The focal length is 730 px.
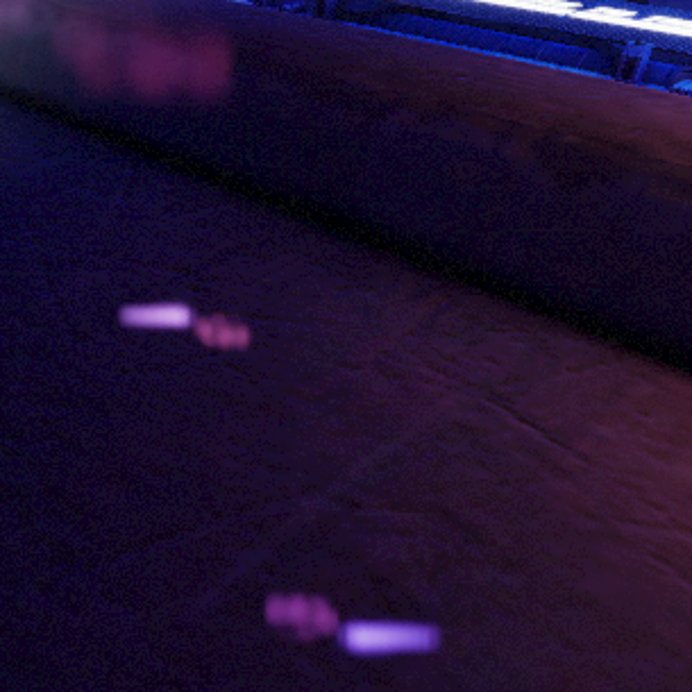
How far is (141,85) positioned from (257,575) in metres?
2.64

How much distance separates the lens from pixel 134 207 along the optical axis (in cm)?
282

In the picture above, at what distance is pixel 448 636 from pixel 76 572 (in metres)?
0.75

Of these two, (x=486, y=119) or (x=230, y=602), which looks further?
(x=486, y=119)

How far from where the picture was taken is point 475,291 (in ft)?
7.98

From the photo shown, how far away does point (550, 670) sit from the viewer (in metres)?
1.30

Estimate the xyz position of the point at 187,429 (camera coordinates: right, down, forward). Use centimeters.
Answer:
(-40, 21, 177)

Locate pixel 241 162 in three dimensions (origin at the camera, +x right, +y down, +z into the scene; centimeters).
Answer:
(-43, -71, 301)

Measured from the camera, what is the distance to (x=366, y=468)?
1706mm

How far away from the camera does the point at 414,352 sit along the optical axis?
2120mm

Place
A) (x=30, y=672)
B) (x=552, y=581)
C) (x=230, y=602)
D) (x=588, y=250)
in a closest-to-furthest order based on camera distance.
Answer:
(x=30, y=672)
(x=230, y=602)
(x=552, y=581)
(x=588, y=250)

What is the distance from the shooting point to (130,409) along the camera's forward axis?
5.97ft

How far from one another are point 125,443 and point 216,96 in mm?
1898

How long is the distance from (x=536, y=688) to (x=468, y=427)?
716 millimetres

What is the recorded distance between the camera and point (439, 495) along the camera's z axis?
5.41 feet

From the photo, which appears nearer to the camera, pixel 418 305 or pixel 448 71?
pixel 418 305

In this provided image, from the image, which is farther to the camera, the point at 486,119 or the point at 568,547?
the point at 486,119

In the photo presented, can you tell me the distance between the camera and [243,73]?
10.2 feet

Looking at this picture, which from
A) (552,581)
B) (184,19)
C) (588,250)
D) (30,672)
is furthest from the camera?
(184,19)

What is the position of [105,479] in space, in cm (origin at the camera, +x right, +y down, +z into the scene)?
(-56, 31, 160)

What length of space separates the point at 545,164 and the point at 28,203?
6.15 feet

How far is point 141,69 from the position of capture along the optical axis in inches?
133

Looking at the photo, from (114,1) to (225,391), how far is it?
2878 millimetres
